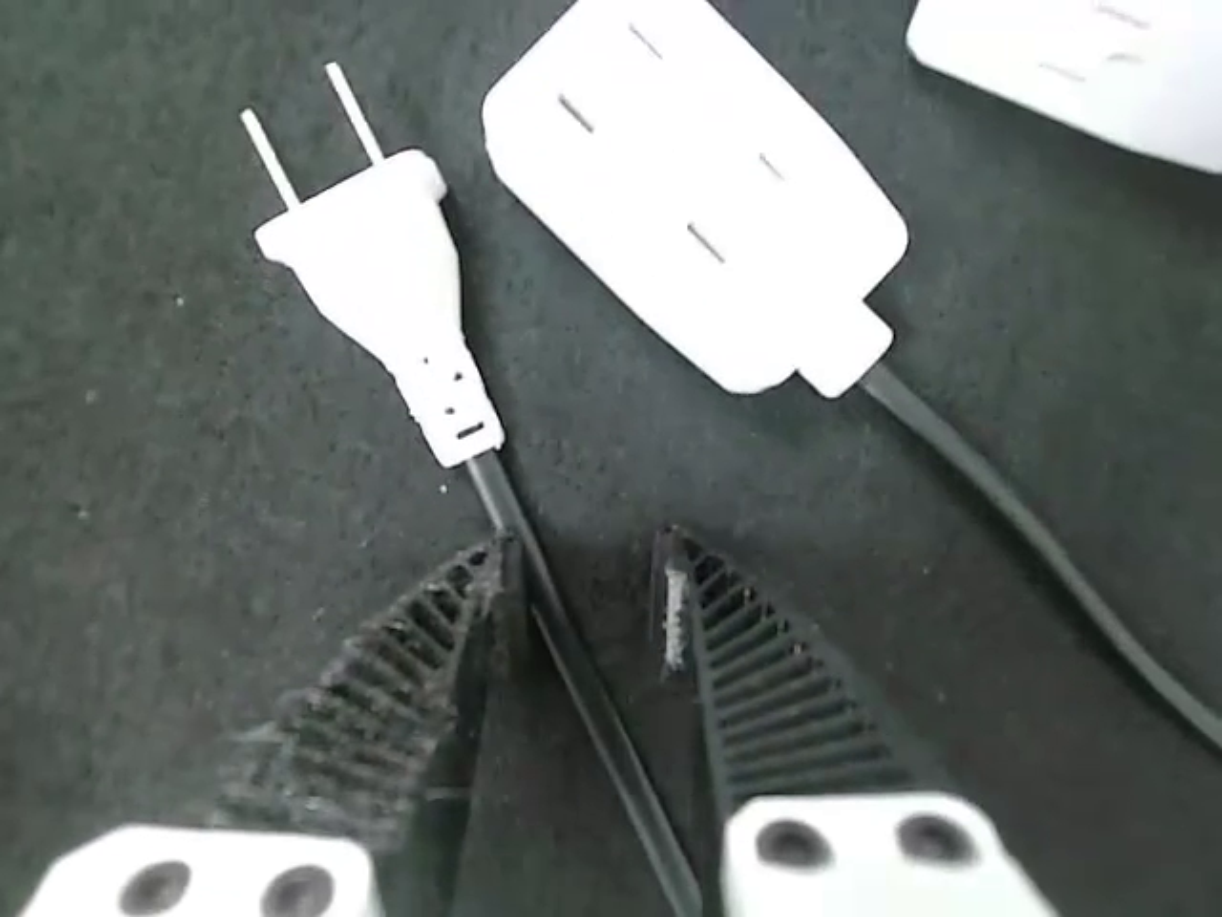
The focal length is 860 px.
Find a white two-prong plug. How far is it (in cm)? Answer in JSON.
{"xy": [367, 247], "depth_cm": 11.3}
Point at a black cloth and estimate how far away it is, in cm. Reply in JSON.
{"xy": [222, 486], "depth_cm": 12.1}
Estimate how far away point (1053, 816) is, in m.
0.12
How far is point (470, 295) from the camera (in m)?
0.12
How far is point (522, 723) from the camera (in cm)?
12.1
